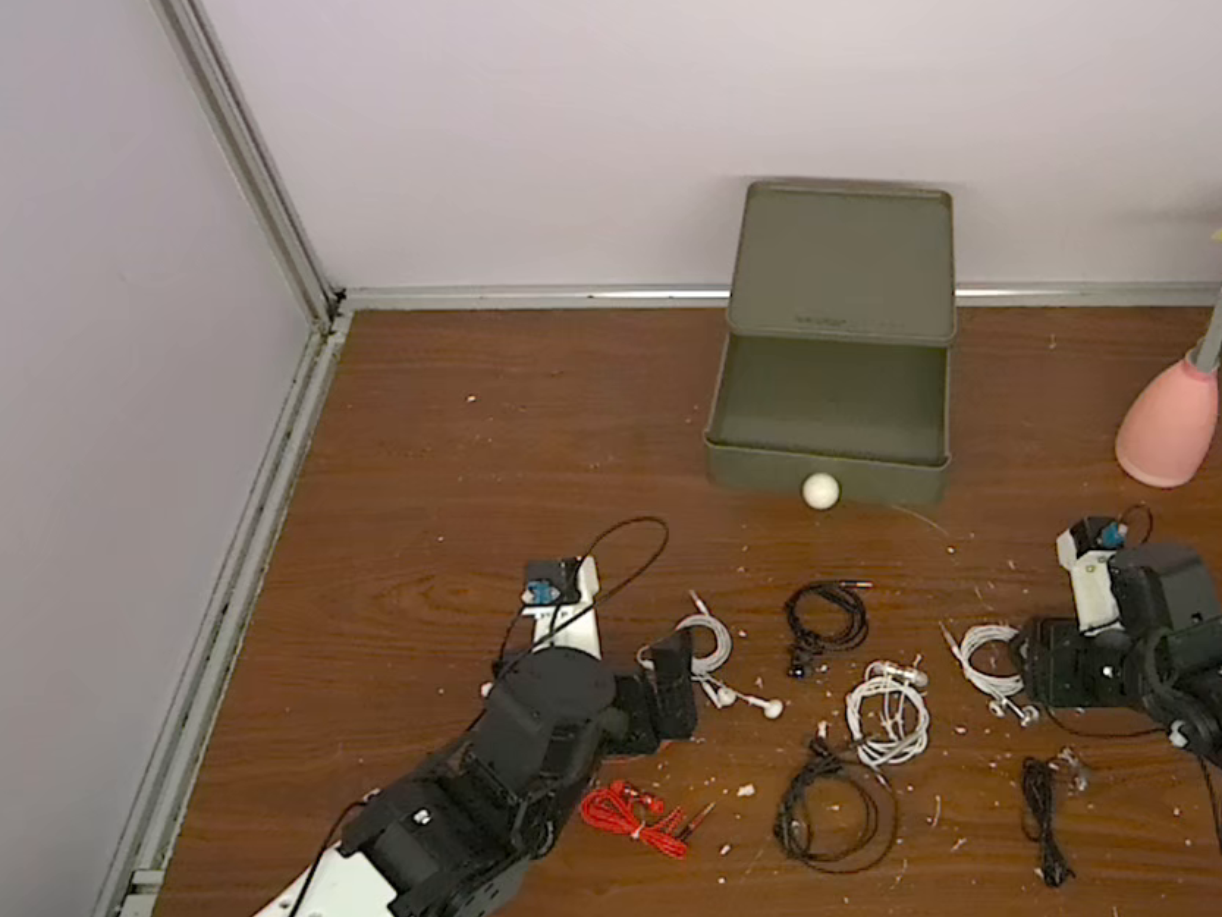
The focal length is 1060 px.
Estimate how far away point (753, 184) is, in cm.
103.9
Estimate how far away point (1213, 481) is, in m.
1.070
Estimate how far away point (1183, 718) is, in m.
0.672
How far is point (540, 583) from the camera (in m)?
0.695
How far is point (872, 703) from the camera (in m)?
0.920
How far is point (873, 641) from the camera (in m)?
0.961
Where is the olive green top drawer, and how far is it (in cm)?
(832, 391), 94.7 cm
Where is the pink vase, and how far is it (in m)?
(1165, 432), 1.029 m
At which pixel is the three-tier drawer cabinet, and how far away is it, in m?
(838, 286), 0.955 m
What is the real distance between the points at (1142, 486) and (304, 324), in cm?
96.9
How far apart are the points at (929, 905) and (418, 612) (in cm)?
51.9
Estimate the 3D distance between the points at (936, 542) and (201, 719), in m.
0.690
